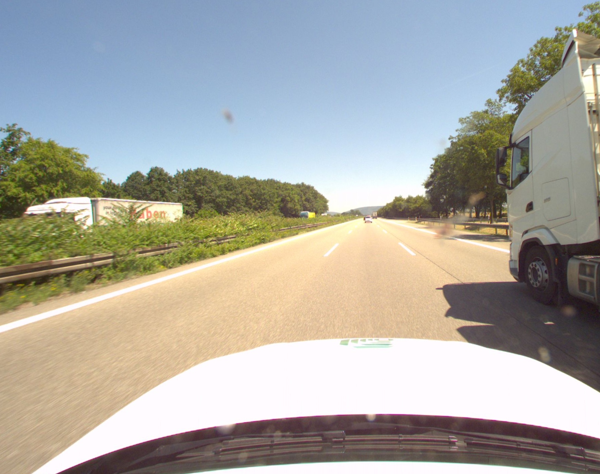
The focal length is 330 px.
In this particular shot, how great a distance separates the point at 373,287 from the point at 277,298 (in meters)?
2.04

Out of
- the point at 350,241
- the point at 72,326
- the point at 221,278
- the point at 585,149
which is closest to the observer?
the point at 585,149

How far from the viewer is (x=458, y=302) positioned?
536 centimetres

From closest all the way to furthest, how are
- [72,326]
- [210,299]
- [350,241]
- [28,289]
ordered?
[72,326], [210,299], [28,289], [350,241]

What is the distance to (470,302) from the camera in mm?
5280

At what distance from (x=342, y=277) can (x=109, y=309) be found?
4654mm

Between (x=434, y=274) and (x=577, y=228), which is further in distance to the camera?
(x=434, y=274)

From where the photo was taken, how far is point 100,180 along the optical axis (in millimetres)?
38172

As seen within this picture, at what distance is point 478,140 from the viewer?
3265 centimetres

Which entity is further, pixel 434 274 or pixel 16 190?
pixel 16 190

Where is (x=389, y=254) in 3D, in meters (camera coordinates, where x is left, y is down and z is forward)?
(-3.55, 0.69, 12.69)

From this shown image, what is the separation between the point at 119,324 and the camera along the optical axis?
18.3ft

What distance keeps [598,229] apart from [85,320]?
7.45 metres

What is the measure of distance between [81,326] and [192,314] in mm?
1444

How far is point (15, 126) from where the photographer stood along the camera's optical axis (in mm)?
36582

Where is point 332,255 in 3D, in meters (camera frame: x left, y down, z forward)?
(-1.39, 0.72, 13.40)

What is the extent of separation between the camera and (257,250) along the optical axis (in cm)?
1680

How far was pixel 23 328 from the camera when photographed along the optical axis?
5.69 metres

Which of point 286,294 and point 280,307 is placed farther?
point 286,294

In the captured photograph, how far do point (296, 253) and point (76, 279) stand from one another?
7.72m

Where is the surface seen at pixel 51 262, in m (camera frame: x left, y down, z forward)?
(5.10, 0.50, 8.19)

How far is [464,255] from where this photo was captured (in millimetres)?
11363

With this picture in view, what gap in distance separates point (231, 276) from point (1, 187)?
36.9m
